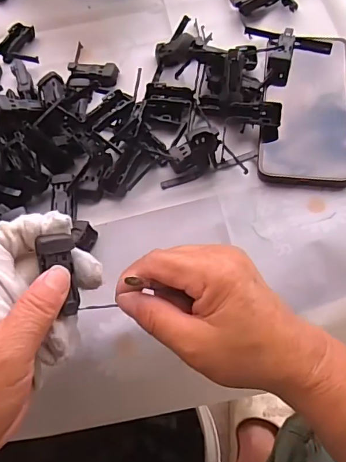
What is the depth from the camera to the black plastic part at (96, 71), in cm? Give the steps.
Opposite edges: (67, 68), (118, 68)
Real span parallel to the image plane ≈ 5.1 cm
Apparent span = 118 − 67 = 51 px
Focal length ≈ 440 px
Distance = focal length × real span / apparent span = 440 × 5.1 / 51 = 44.0 cm
